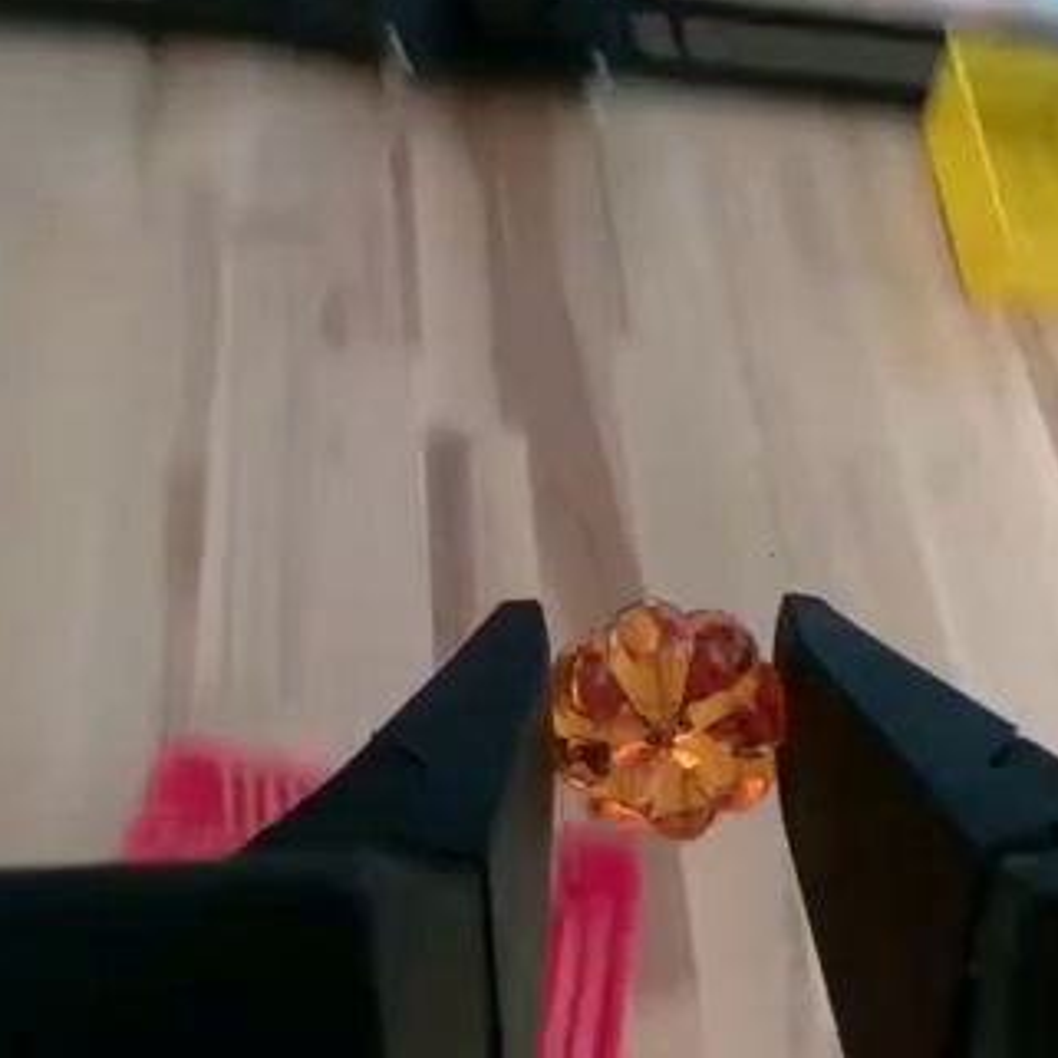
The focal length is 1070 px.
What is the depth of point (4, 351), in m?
0.432
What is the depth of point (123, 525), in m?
0.407
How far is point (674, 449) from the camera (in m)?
0.480
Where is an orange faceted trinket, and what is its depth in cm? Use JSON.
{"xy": [664, 716], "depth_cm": 9.5}
